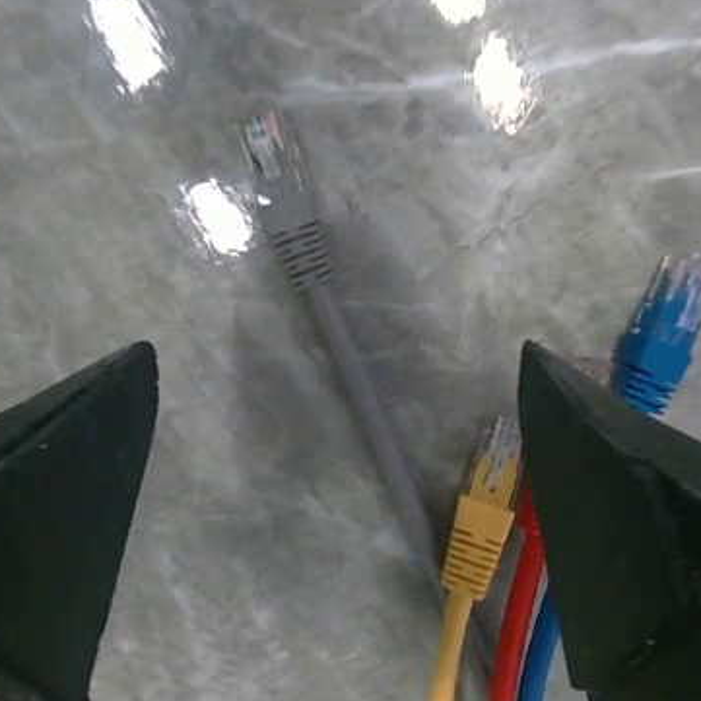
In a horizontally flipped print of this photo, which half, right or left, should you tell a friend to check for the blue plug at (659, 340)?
Left
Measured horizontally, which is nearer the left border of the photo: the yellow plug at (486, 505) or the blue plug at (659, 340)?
The yellow plug
